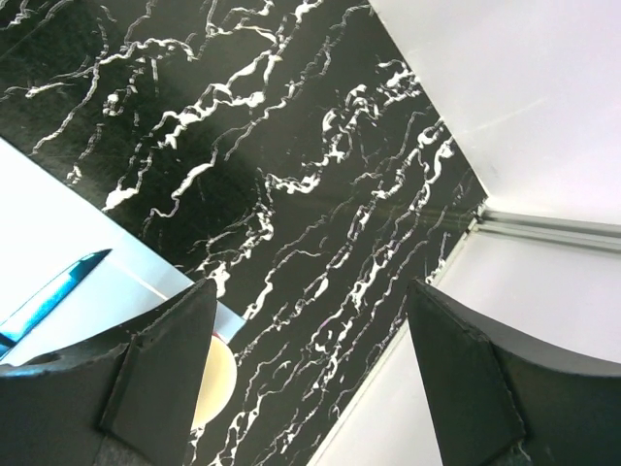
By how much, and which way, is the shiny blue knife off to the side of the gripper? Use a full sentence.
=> The lateral move that lines the hand up with the shiny blue knife is 233 mm to the left.
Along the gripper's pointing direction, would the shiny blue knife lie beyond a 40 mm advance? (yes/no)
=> Yes.
